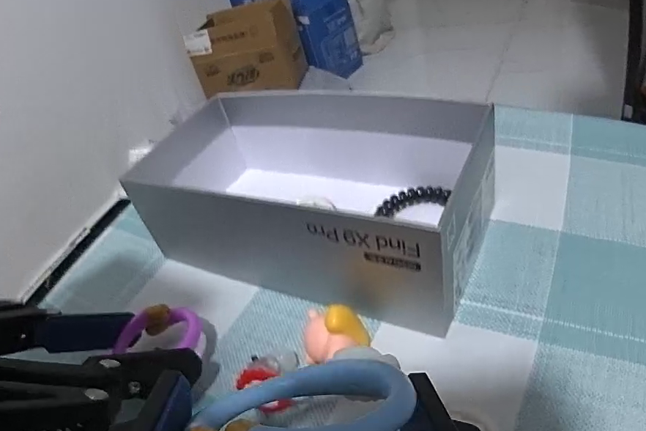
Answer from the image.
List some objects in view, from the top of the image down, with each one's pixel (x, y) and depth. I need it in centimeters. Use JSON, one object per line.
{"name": "gray cardboard box", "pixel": [281, 191], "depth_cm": 29.0}
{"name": "black coiled hair tie", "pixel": [436, 195], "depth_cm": 23.9}
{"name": "pink and yellow toy", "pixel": [339, 329], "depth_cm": 17.6}

